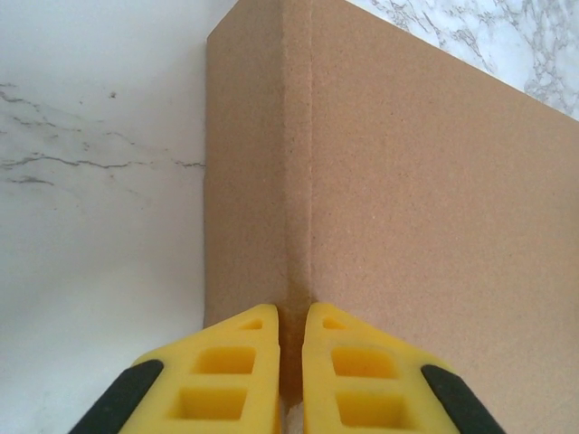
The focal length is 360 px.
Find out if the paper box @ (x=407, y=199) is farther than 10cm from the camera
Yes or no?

Yes

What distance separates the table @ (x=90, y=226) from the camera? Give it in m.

0.104m

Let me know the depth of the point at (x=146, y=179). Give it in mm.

114mm

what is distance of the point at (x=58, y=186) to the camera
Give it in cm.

9.9cm

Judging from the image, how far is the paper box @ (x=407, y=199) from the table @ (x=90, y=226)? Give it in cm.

11.1cm

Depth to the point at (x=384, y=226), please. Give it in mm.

132mm

